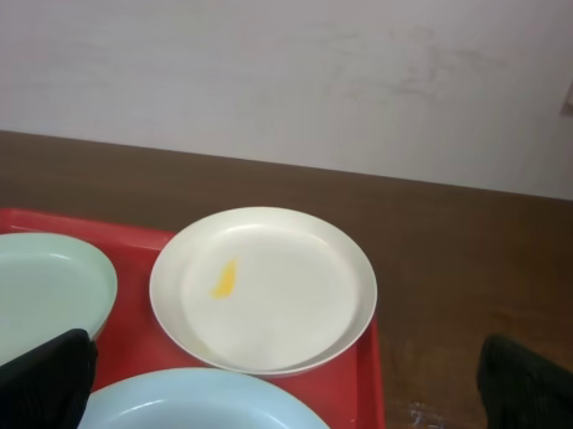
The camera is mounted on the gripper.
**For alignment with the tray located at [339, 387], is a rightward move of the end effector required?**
yes

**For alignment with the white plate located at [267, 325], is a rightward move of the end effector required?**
no

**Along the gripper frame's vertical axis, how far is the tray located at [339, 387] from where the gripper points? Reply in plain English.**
Jog 6.5 inches down.

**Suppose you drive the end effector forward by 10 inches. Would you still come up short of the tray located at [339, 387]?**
no

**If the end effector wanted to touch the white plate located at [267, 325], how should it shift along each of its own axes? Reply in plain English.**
Move 0.6 inches left, 6.0 inches down and 7.1 inches forward.

